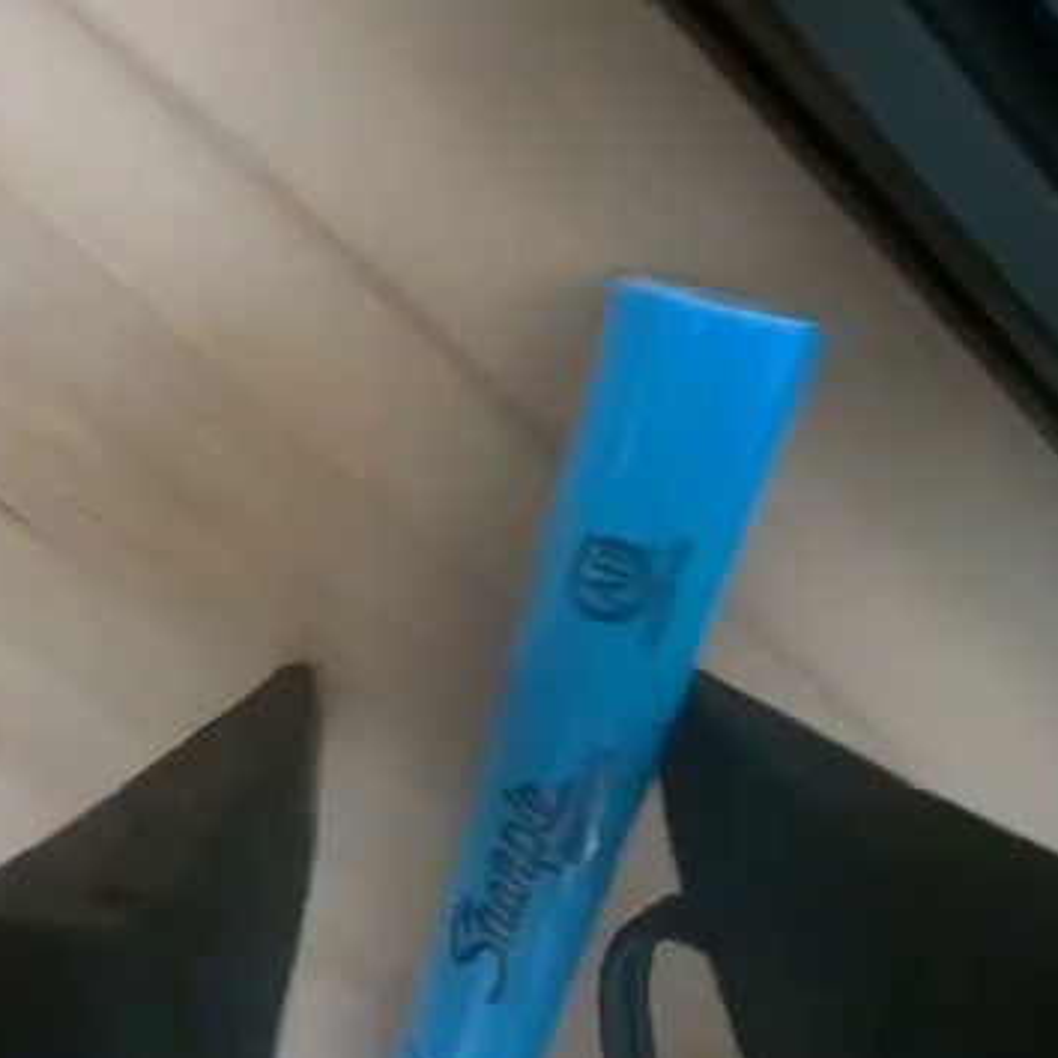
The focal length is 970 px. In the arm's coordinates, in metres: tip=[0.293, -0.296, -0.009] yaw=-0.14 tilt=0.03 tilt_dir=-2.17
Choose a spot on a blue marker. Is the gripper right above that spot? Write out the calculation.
Blue marker: at (617, 647)
Going straight down, the gripper lands at: (496, 708)
Gap right in the image ~ 0.009 m
Gap up in the image ~ 0.018 m
Image right, in the arm's axes = (cos(yaw), sin(yaw)) = (cos(-0.14), sin(-0.14)) = (0.990, -0.140)
Image up, in the arm's axes = (-sin(yaw), cos(yaw)) = (0.140, 0.990)
Move = gap right * image right + gap up * image up = 0.009 * (0.990, -0.140) + 0.018 * (0.140, 0.990) = (0.011, 0.017) m
Target = tip + move = (0.293, -0.296) + (0.011, 0.017) = (0.304, -0.279) m
Distance to move = sqrt(0.011**2 + 0.017**2) = 0.02025 m
Lined up (within 0.02 m)? 0.02025 >= 0.02, so no
